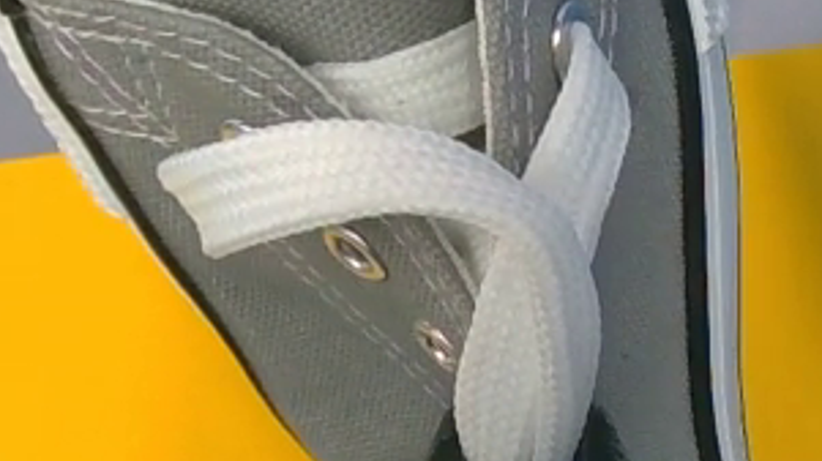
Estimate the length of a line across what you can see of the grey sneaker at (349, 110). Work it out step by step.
Actual span ≈ 8.6 cm
Endpoints: (56, 136), (725, 78)
Span in pixels = sqrt((725 - 56)^2 + (136 - 78)^2) = 672 px
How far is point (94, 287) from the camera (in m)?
0.28
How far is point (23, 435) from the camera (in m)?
0.27
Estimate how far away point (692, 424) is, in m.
0.16
